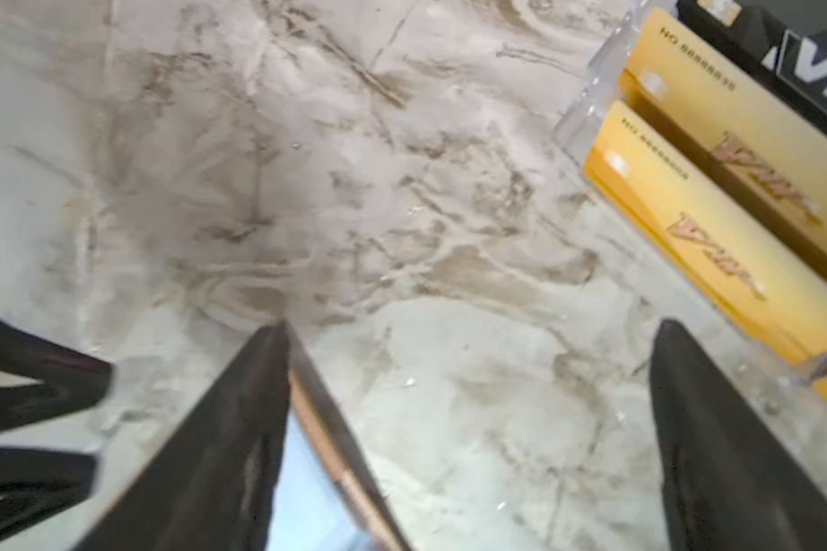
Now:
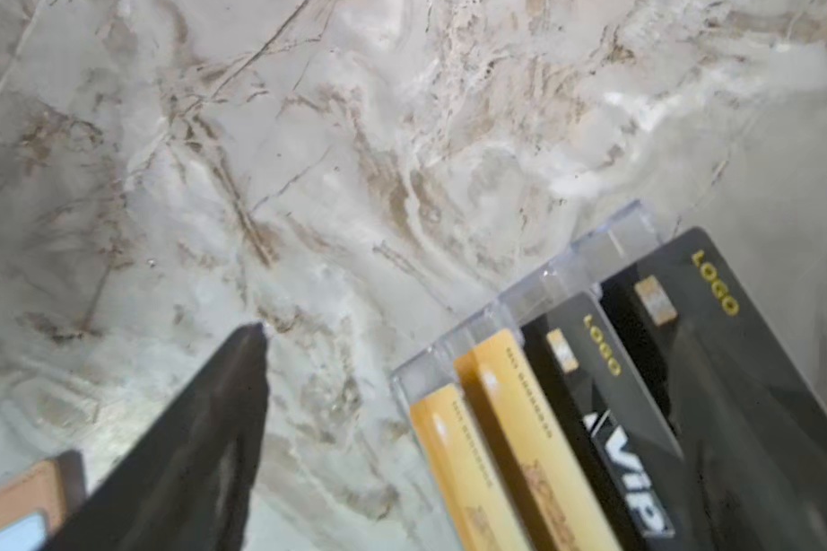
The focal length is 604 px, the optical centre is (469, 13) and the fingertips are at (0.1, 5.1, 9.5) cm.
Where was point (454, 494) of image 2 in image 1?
[650, 223]
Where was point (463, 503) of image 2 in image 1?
[662, 226]
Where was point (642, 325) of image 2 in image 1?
out of view
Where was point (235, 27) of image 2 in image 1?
out of view
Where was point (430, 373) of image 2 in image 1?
[591, 117]
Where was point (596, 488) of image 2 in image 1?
[801, 111]
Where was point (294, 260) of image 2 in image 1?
[425, 93]
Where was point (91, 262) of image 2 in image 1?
[241, 166]
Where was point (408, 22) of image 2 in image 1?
out of view
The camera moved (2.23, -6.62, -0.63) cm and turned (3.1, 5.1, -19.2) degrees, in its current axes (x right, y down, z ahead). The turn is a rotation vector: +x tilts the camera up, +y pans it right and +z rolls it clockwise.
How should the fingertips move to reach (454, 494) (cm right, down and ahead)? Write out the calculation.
In image 1: (650, 223)
Lens distortion: small, but non-square pixels can throw off triangulation
Depth by eye ≈ 21.3 cm
Right of the camera ≈ -0.5 cm
Down from the camera ≈ 15.8 cm
From the fingertips = (right, down, depth) - fingertips = (-0.5, 15.8, 21.3) - (0.1, 5.1, 9.5) = (-0.6, 10.7, 11.8) cm
Between the fingers? no
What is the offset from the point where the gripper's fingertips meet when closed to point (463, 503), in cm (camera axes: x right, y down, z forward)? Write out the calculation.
In image 1: (662, 226)
Lens distortion: small, but non-square pixels can throw off triangulation
Depth by eye ≈ 21.0 cm
Right of the camera ≈ -0.2 cm
Down from the camera ≈ 15.9 cm
From the fingertips = (right, down, depth) - fingertips = (-0.2, 15.9, 21.0) - (0.1, 5.1, 9.5) = (-0.3, 10.8, 11.5) cm
Between the fingers? no
